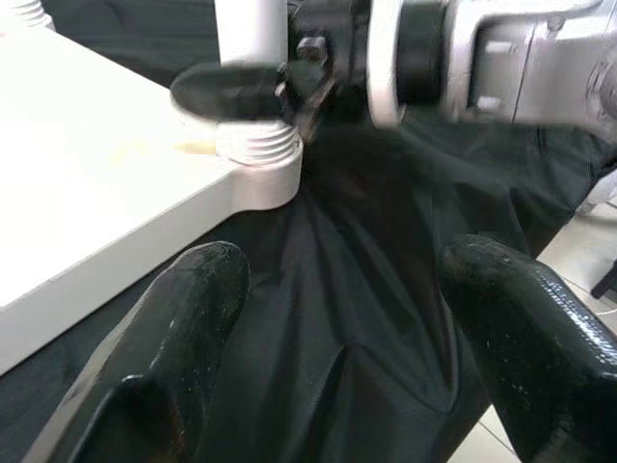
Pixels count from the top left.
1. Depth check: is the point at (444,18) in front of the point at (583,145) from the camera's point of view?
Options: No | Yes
Yes
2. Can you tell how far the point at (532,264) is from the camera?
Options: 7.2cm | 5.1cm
7.2cm
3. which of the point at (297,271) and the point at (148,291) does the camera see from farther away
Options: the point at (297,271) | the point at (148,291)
the point at (297,271)
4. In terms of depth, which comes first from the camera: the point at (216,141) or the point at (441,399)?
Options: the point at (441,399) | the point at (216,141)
the point at (441,399)
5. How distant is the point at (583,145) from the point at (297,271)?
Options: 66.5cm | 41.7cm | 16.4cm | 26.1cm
26.1cm
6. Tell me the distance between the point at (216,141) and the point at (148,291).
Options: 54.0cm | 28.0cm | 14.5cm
14.5cm
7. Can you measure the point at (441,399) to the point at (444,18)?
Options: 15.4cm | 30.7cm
15.4cm
